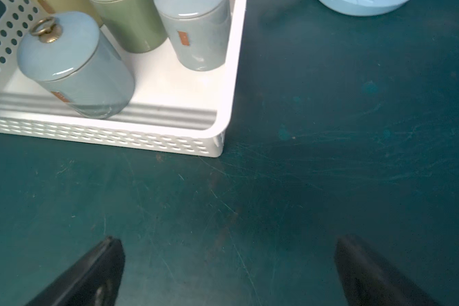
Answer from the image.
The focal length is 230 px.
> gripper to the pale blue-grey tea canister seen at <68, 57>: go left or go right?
left
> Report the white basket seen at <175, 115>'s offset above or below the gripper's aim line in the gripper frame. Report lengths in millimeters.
down by 30
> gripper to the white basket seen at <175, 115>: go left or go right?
left
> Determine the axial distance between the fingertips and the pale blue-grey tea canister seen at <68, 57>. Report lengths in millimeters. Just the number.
156
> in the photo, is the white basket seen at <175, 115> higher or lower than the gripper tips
higher
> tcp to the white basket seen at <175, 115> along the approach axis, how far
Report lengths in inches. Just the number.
7.7
